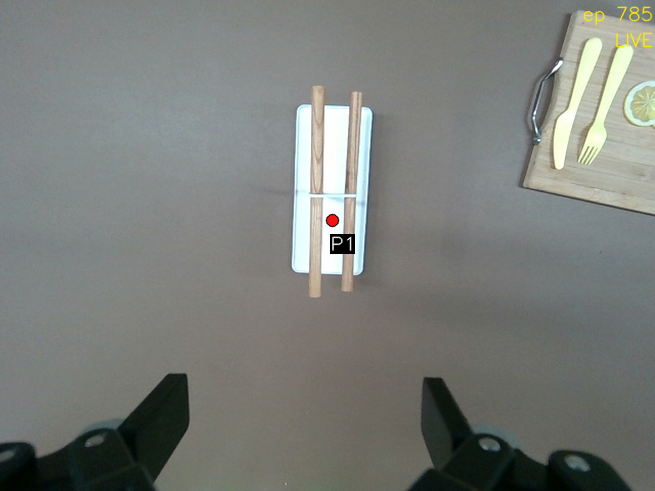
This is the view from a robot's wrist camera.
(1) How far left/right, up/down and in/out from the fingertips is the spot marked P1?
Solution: 0.4 inches right, 2.7 inches up, 14.9 inches forward
